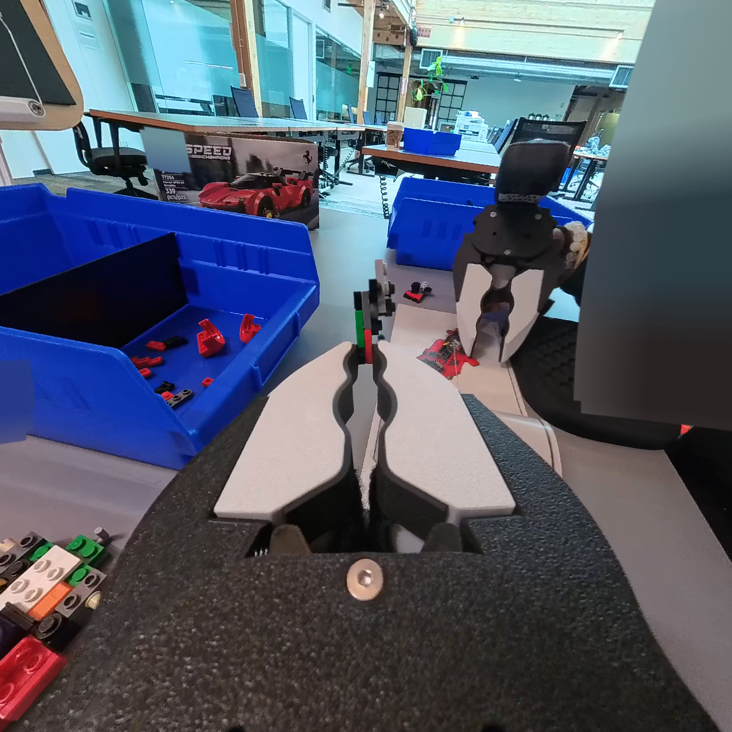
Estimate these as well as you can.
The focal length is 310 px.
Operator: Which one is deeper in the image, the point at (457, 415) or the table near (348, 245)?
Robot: the table near (348, 245)
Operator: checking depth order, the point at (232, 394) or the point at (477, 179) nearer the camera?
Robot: the point at (232, 394)
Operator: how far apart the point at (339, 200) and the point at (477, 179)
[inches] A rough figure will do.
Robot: 102 inches
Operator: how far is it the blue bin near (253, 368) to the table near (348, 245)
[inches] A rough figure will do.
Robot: 17 inches
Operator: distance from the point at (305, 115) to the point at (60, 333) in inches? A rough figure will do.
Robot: 212 inches
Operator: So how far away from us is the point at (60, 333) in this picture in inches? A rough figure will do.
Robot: 9 inches
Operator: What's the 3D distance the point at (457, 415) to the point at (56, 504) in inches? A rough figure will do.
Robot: 9 inches
